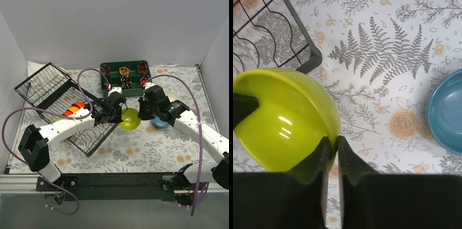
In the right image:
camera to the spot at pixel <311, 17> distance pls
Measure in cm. 30.2
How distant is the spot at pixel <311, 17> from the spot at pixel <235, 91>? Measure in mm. 206
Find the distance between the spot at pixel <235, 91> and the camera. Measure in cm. 15.5
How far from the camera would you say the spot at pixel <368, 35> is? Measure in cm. 29.3
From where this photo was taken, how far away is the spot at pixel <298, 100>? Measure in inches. 7.1
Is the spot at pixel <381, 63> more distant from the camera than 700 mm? No.
